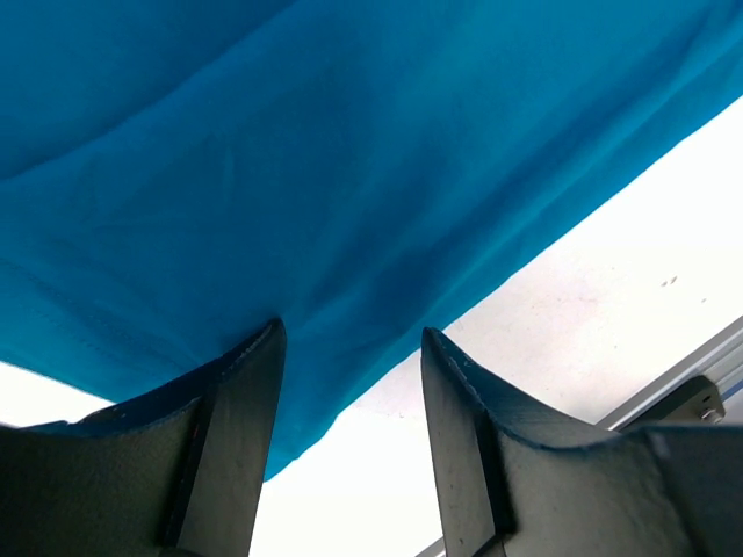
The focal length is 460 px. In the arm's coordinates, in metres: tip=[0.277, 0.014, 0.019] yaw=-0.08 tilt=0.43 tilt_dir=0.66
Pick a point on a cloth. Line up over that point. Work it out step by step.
Cloth: at (341, 168)
Going straight down, the gripper lands at: (342, 313)
Error right in the image ~ 0.002 m
Error up in the image ~ 0.052 m
Image right, in the arm's axes = (cos(yaw), sin(yaw)) = (cos(-0.08), sin(-0.08)) = (0.997, -0.080)
Image up, in the arm's axes = (-sin(yaw), cos(yaw)) = (0.080, 0.997)
Move = error right * image right + error up * image up = 0.002 * (0.997, -0.080) + 0.052 * (0.080, 0.997) = (0.006, 0.052) m
New position = tip + move = (0.277, 0.014) + (0.006, 0.052) = (0.283, 0.066) m
Length of the move = sqrt(0.006**2 + 0.052**2) = 0.052 m
Lined up before moving (within 0.02 m)? 0.052 >= 0.02, so no
